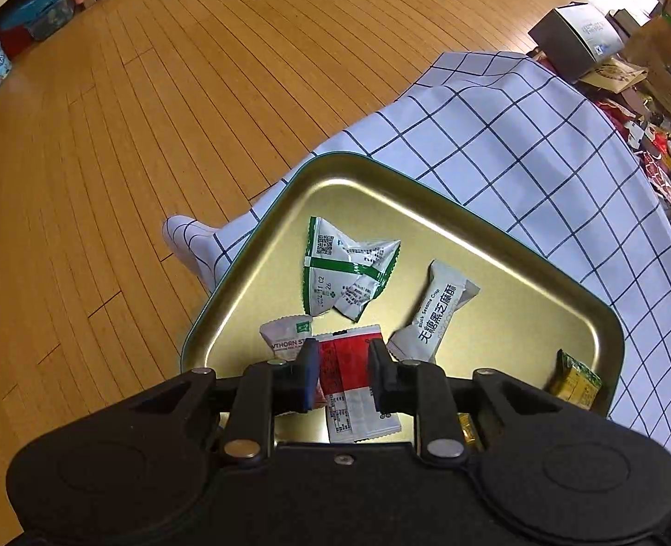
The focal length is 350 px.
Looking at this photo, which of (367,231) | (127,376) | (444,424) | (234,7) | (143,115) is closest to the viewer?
(444,424)

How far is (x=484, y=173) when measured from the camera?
0.893ft

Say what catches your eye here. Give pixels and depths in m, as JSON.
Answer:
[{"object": "red-and-white packet", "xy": [349, 381], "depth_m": 0.218}]

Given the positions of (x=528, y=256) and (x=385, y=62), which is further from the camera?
(x=385, y=62)

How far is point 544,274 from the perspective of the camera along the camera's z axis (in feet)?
0.794

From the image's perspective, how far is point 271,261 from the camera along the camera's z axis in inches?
9.67

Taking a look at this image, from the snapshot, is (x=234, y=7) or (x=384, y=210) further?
(x=234, y=7)

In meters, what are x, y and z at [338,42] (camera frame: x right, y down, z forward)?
(0.004, -0.554, 0.700)

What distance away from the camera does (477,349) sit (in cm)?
24.2

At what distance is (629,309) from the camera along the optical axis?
9.57 inches

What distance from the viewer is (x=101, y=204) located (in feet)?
1.921

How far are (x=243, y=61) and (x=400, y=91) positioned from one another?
37.1 centimetres

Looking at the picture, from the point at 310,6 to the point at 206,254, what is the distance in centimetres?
85.4

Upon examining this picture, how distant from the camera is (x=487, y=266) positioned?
0.844 feet

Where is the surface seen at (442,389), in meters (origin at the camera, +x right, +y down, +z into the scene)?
(0.028, 0.031, 0.084)

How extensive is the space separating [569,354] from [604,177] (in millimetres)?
162

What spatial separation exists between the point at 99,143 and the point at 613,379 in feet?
3.161

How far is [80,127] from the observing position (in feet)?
2.080
